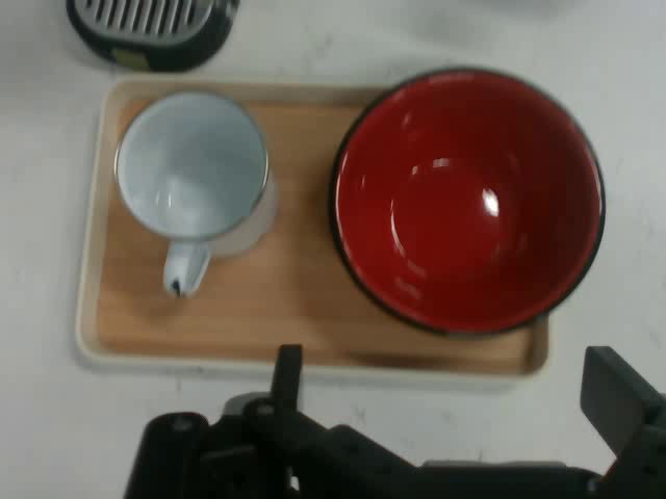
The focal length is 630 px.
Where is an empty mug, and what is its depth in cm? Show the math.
Pixel: (193, 173)
Edges: (160, 100), (234, 253)
Span in the image = √((234 - 160)² + (253 - 100)²) = 170 px
Physical span ≈ 10.3 cm
Depth = focal length × physical span / span in the image = 630 × 10.3 / 170 = 38.2 cm
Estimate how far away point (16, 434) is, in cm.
41.2
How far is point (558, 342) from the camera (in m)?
0.412
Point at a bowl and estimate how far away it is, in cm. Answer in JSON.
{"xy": [468, 197], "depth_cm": 41.9}
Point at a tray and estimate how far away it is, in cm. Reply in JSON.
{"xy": [292, 301], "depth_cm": 41.9}
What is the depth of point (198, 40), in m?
0.430
